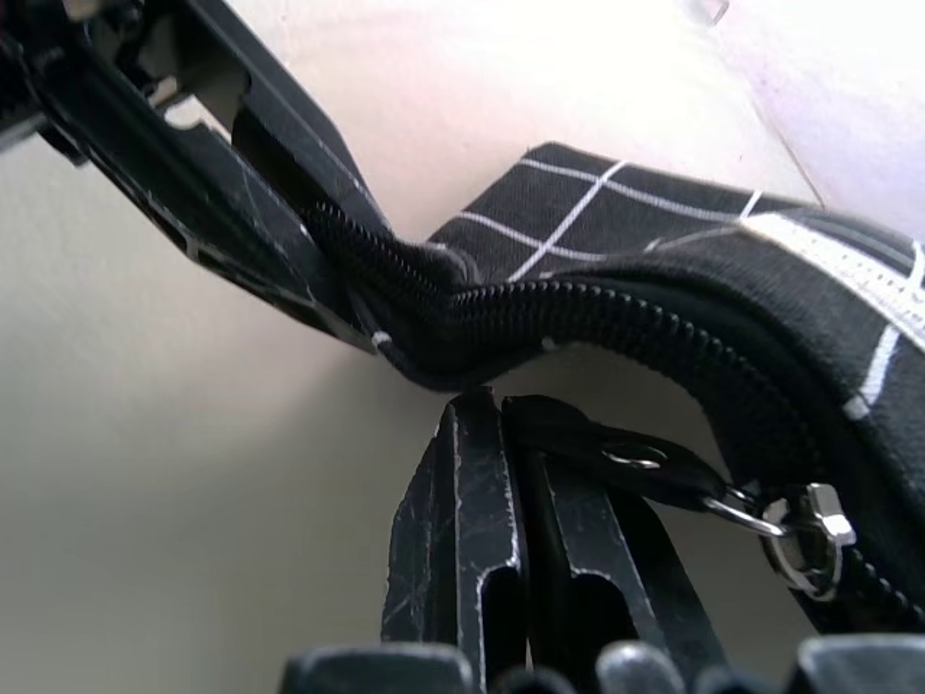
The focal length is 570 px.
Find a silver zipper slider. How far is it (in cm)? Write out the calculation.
Position in the image: (807, 557)
Edge pixels: (789, 497), (834, 595)
Apparent size = sqrt((834 - 789)^2 + (595 - 497)^2) = 108 px
True size: about 1.1 cm
Distance = focal length * true size / apparent size = 570 * 1.1 / 108 = 5.8 cm
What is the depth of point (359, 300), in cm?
10.2
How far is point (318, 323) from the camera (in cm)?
10.2
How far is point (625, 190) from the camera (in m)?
0.132
